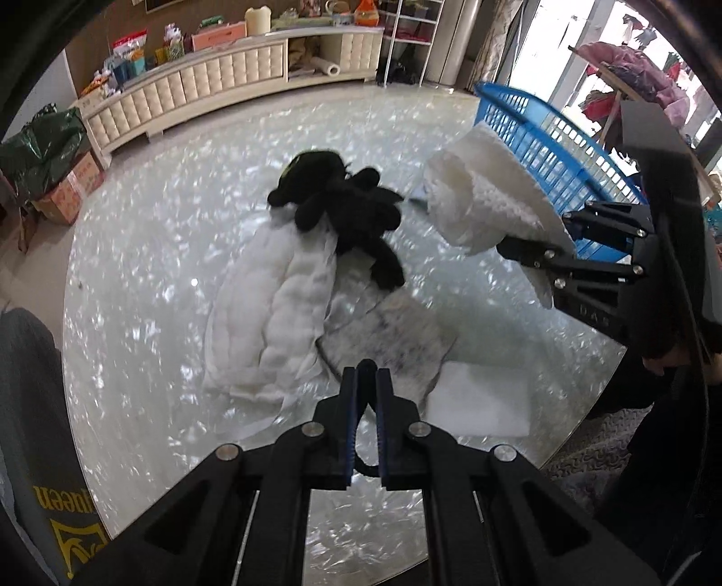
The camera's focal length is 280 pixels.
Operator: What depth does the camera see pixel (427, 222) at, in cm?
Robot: 28.0 cm
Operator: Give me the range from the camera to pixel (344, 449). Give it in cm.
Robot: 6.9 cm
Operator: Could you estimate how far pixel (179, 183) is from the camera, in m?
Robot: 0.271 m
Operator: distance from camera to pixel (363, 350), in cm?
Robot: 20.5 cm
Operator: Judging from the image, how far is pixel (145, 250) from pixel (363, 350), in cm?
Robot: 25.5 cm
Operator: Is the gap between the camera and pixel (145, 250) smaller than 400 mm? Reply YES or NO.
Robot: YES
